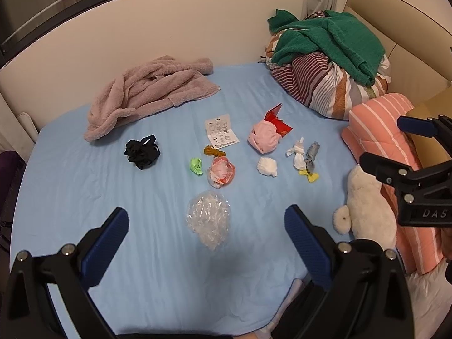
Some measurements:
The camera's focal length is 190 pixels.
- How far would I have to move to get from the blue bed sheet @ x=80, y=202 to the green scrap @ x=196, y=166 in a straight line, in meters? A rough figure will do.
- 0.42 m
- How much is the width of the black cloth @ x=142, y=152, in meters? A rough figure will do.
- 0.10 m
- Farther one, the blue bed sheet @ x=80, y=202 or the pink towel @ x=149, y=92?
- The pink towel
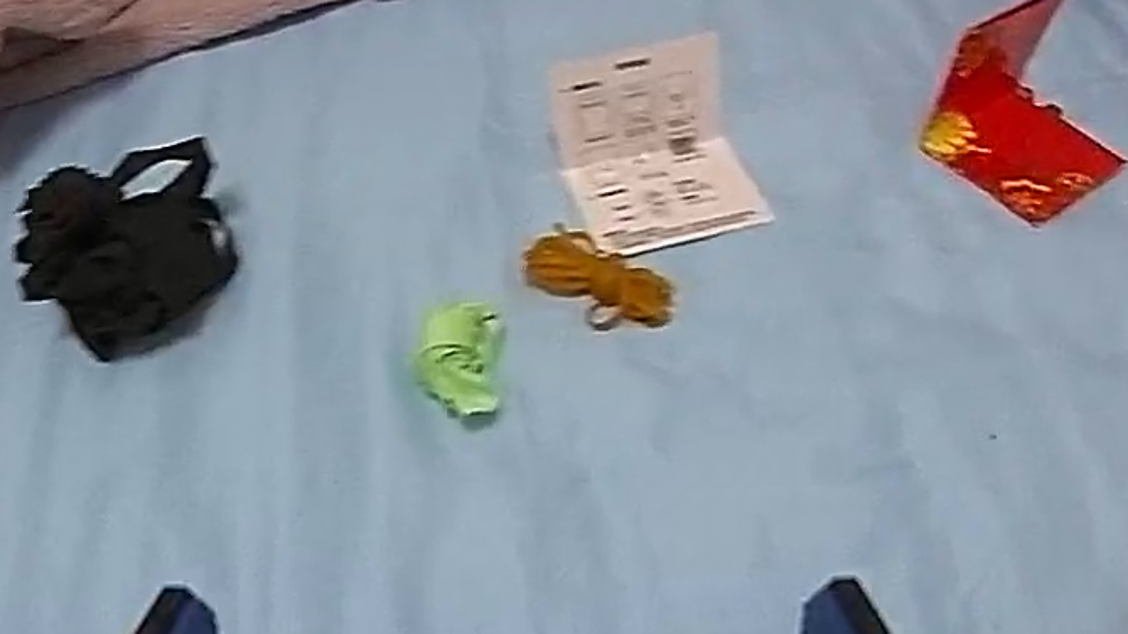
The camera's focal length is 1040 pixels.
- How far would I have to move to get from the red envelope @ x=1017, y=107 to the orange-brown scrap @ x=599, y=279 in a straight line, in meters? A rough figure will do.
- 0.27 m
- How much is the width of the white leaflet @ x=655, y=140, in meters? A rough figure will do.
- 0.09 m
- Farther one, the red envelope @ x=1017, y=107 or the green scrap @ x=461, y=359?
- The red envelope
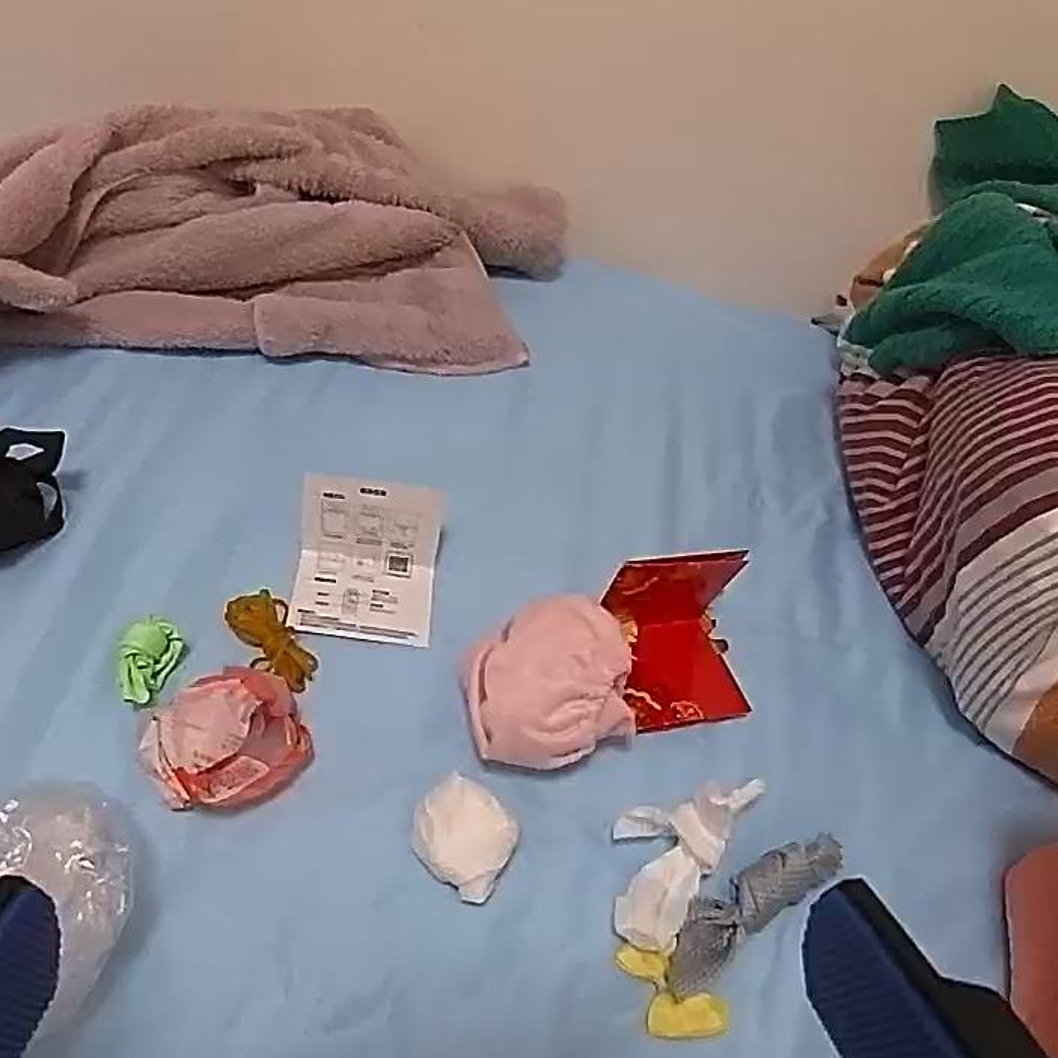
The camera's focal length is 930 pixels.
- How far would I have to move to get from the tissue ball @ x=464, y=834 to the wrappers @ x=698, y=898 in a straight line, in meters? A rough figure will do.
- 0.14 m
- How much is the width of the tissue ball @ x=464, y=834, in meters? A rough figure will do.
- 0.06 m
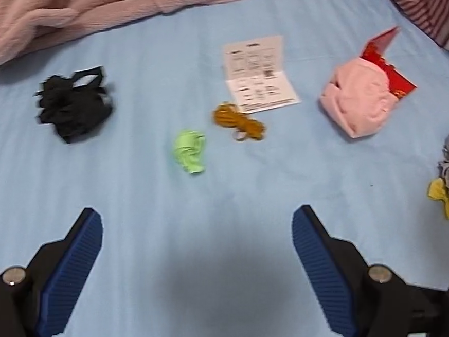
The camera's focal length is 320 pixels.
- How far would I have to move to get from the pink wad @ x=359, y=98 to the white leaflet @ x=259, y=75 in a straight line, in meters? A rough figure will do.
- 0.16 m
